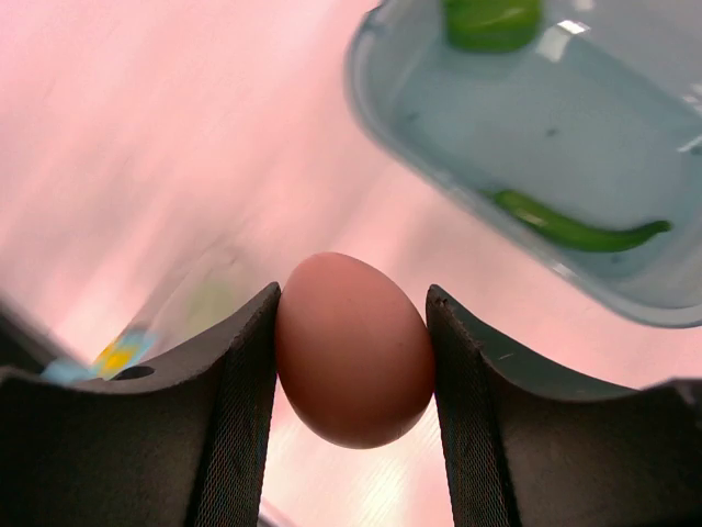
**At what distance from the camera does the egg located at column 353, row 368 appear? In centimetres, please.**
10.8cm

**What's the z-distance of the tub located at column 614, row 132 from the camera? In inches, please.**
15.8in

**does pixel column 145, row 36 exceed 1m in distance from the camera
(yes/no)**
no

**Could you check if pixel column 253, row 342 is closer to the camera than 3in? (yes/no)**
no

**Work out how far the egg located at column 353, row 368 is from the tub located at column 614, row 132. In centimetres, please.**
41.3cm

